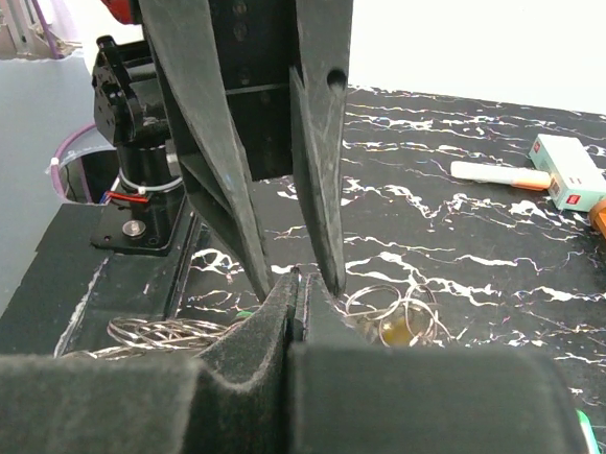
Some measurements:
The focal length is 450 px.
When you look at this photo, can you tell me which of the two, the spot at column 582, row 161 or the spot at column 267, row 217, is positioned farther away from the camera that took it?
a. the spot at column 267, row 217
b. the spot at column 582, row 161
b. the spot at column 582, row 161
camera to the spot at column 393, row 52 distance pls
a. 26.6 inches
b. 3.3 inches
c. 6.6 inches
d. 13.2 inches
a. 26.6 inches
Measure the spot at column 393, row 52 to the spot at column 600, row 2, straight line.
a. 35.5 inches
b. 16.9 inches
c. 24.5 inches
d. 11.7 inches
d. 11.7 inches
